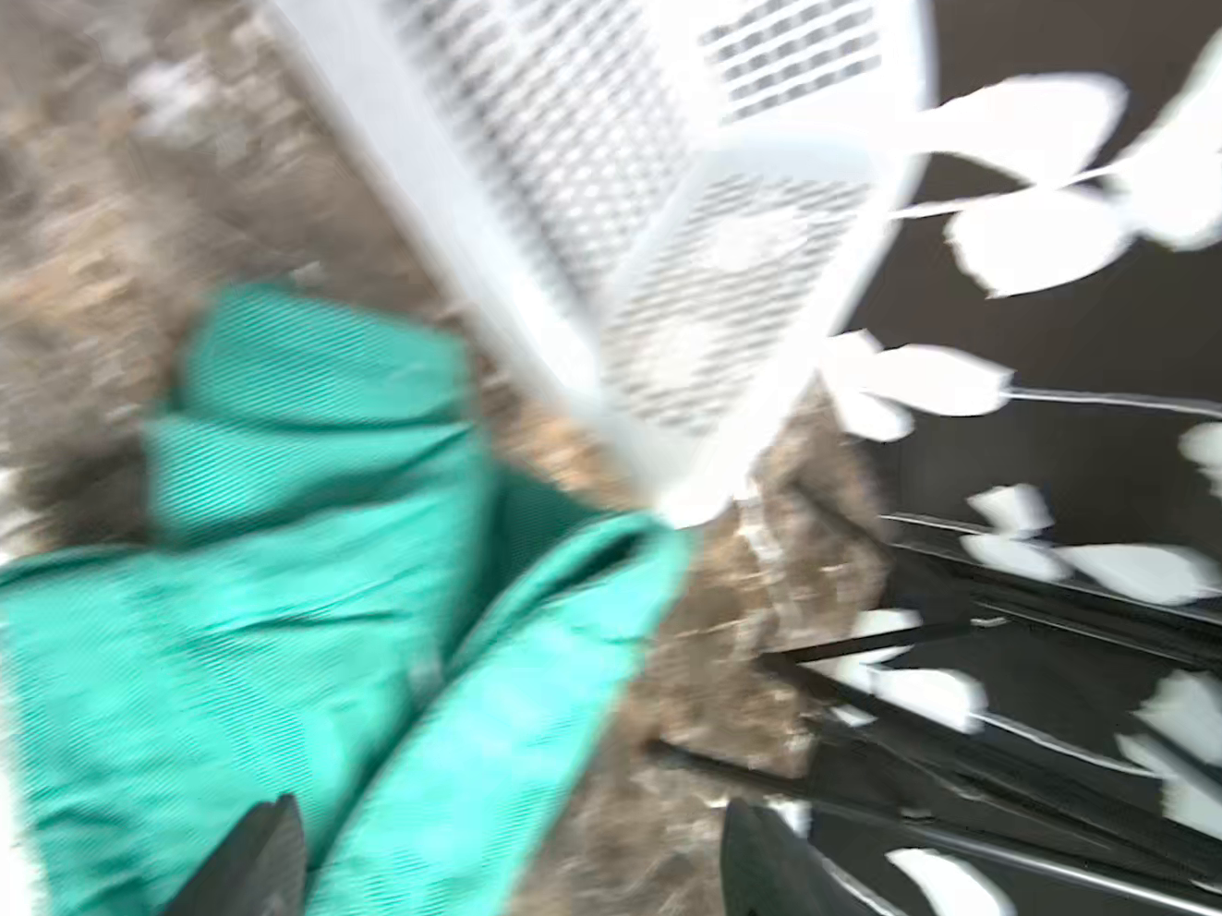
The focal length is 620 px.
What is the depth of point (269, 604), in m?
0.17
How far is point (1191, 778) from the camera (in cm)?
47.0
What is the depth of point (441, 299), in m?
0.27
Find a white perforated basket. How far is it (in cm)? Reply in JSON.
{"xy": [618, 118], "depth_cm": 32.2}
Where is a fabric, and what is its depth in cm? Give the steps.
Position in the image: (378, 622)
Edges: (53, 554), (560, 806)
Apparent size = √((560 − 53)² + (806 − 554)²) = 566 px
Actual size ≈ 17.4 cm
Depth = focal length × actual size / apparent size = 620 × 17.4 / 566 = 19.1 cm
